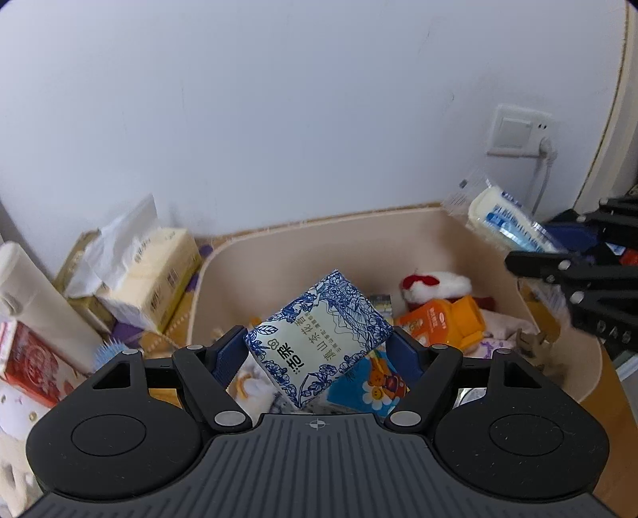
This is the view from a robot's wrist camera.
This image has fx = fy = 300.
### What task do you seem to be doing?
You seem to be moving a small patterned pack into or out of a bin of mixed items.

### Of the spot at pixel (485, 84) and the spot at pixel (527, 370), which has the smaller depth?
spot at pixel (527, 370)

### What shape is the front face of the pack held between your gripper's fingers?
Rectangular

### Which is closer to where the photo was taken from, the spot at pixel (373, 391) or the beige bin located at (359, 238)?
spot at pixel (373, 391)

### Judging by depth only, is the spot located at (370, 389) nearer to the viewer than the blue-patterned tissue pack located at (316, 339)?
no

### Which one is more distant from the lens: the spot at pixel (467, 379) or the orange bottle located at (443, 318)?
orange bottle located at (443, 318)

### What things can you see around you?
A bin of mixed items, tissue packs, a red box, a white bottle, a wall socket and a second gripper

